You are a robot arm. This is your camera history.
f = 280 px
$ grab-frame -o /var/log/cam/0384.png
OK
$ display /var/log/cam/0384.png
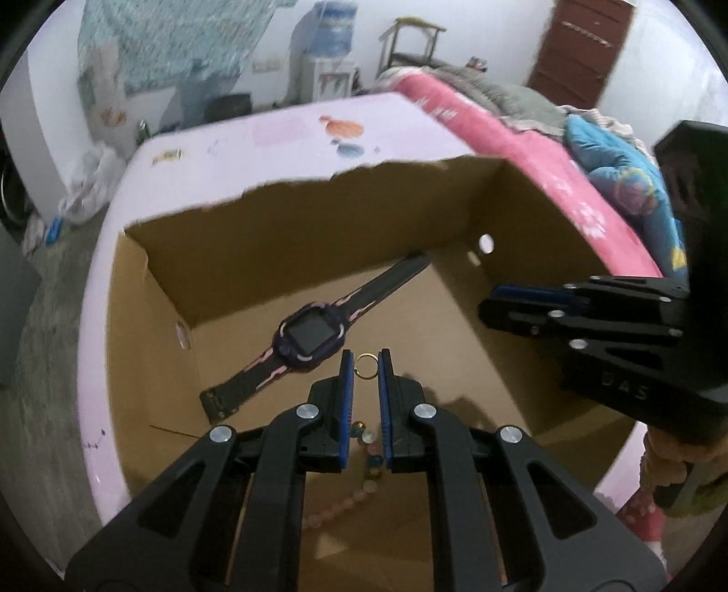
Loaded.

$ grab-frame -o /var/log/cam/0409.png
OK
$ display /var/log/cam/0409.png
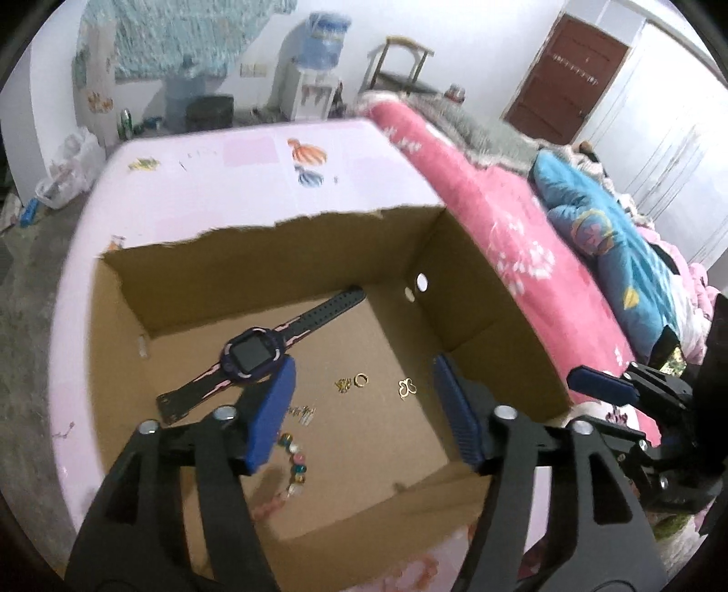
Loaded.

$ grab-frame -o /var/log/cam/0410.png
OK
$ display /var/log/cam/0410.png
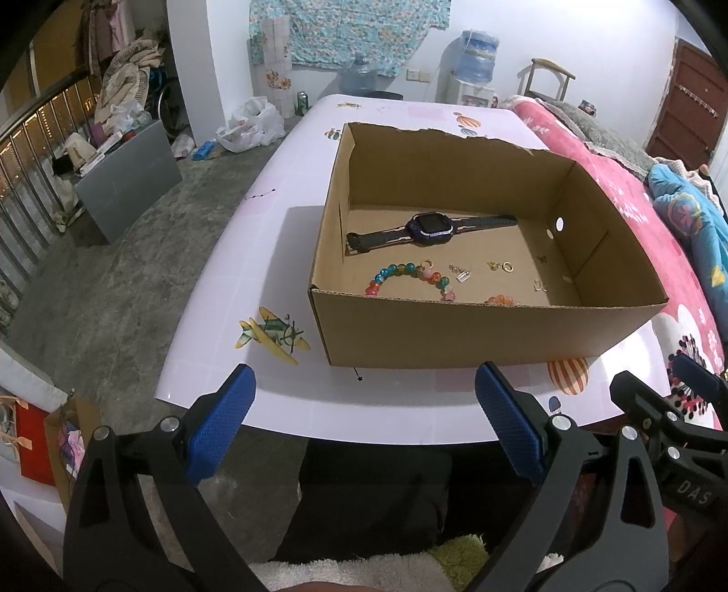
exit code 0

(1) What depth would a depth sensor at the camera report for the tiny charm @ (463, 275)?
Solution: Approximately 0.284 metres.
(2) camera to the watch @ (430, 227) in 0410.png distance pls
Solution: Approximately 0.304 metres.
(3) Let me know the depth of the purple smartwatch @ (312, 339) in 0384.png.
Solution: Approximately 0.198 metres.
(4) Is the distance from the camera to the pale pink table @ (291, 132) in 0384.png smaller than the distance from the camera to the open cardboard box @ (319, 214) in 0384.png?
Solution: No.
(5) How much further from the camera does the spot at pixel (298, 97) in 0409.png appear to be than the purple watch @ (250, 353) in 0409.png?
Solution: Approximately 1.135 metres.
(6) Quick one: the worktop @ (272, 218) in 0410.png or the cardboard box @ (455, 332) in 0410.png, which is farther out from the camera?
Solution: The worktop.
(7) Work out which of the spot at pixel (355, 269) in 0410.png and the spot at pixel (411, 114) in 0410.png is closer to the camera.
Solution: The spot at pixel (355, 269) in 0410.png.
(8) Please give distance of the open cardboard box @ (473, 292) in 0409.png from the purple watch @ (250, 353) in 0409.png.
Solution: Approximately 0.205 metres.
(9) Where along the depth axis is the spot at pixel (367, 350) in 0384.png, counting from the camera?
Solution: Approximately 0.214 metres.
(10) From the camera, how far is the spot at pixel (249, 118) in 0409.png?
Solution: Approximately 1.396 metres.
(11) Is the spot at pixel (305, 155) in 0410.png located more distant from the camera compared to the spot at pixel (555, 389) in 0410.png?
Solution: Yes.
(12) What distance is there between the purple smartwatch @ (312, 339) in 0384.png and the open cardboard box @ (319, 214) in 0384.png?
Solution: Approximately 0.088 metres.
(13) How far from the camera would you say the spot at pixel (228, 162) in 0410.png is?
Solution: Approximately 1.295 metres.
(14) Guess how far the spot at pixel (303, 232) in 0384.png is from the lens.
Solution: Approximately 0.183 metres.
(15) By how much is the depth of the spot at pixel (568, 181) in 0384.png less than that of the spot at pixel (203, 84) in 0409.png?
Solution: 0.674 metres.
